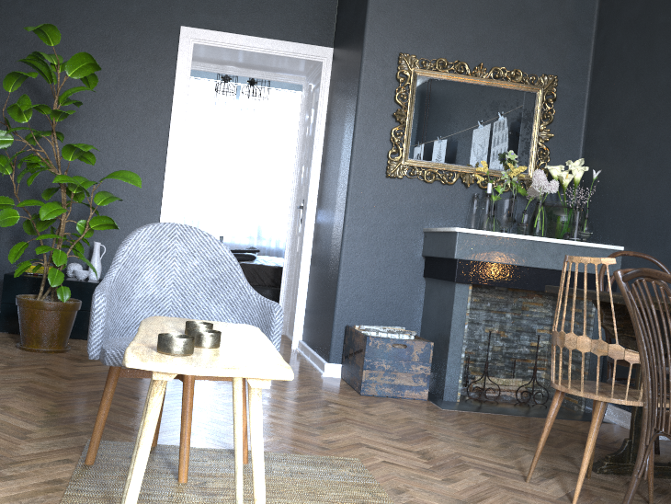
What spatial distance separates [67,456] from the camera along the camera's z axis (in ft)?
8.73

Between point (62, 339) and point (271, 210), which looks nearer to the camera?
point (62, 339)

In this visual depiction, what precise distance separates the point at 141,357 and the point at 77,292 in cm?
407

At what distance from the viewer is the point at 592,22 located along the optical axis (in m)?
5.31

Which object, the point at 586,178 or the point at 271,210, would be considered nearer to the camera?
the point at 586,178

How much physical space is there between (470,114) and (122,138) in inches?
98.1

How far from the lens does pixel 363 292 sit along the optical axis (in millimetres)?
5057

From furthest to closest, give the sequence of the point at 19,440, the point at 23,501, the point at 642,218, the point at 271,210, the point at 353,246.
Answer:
the point at 271,210
the point at 353,246
the point at 642,218
the point at 19,440
the point at 23,501

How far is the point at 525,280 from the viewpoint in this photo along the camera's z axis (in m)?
4.63

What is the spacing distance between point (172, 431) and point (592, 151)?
130 inches

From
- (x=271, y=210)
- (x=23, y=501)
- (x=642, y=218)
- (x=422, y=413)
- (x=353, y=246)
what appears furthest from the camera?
(x=271, y=210)

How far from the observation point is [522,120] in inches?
205

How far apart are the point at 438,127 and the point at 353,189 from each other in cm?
67

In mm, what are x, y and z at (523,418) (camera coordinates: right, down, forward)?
(991, 877, 4363)

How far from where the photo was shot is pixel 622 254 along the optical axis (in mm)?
3866

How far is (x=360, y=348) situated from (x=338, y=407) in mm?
591

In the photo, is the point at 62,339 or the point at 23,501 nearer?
the point at 23,501

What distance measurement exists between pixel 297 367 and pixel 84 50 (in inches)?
108

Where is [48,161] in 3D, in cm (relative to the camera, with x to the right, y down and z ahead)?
(-174, -55, 485)

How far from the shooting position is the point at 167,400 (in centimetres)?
374

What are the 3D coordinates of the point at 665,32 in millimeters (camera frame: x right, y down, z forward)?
(1796, -1197, 4536)

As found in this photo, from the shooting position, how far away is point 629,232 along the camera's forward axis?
4673 mm

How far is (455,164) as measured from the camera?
513cm
